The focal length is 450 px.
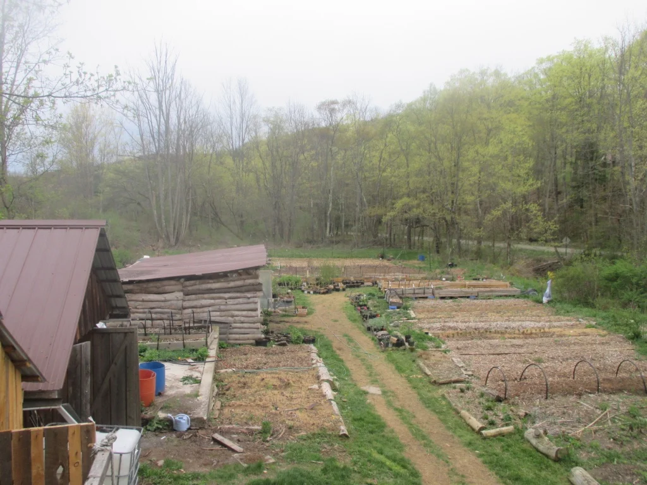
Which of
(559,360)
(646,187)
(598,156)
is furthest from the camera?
(598,156)

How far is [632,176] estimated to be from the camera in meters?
23.0

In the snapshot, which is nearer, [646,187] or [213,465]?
[213,465]

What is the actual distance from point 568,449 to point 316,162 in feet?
136

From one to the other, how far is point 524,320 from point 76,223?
1563 centimetres

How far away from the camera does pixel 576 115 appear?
30781mm

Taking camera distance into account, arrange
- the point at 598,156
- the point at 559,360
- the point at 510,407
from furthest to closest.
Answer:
the point at 598,156
the point at 559,360
the point at 510,407

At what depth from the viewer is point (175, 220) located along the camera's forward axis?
135 feet

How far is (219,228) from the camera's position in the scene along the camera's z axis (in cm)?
4856

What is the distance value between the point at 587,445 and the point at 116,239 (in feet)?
118

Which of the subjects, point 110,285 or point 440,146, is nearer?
point 110,285

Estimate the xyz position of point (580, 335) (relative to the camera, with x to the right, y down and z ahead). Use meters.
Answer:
(8.42, 3.03, 14.65)

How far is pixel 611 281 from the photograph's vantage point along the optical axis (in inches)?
758

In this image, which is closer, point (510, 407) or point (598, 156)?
point (510, 407)

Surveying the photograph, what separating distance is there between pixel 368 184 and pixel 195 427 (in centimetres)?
3978

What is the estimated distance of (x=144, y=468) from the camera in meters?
5.62

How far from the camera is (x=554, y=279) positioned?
20.8 meters

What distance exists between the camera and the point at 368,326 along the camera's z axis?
1599 cm

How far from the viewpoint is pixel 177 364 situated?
33.0 feet

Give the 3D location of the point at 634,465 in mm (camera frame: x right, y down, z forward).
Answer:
(4798, 3434, 6902)

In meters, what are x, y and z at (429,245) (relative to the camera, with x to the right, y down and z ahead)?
(10.09, 0.27, 42.41)

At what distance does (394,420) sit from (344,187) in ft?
126

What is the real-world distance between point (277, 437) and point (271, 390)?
2183mm
